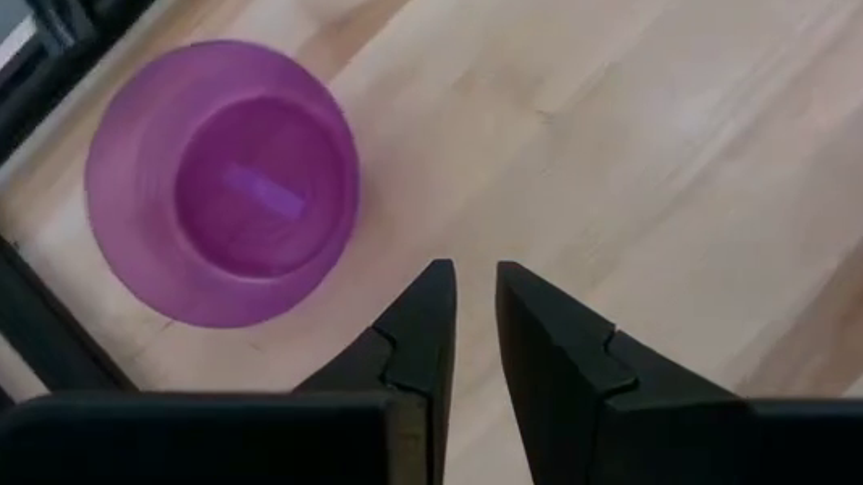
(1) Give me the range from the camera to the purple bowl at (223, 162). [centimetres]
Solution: 27.4
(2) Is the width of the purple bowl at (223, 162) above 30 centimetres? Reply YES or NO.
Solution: NO
